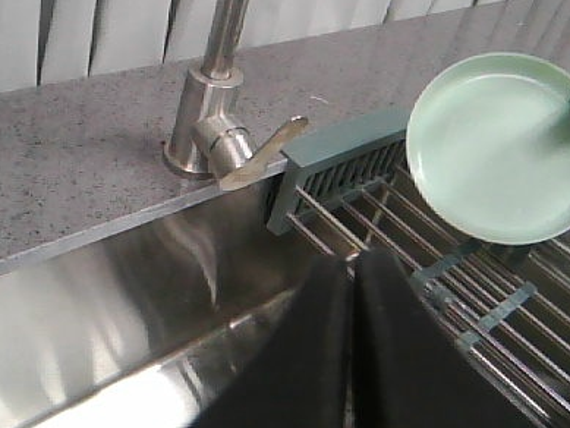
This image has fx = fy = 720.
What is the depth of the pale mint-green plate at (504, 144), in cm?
59.1
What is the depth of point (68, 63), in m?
0.644
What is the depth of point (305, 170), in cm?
66.7
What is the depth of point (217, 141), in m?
0.561
